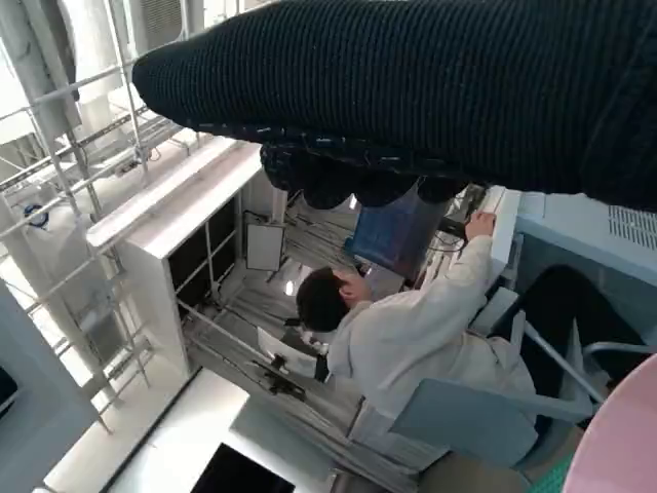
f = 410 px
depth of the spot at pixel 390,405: 1082 mm
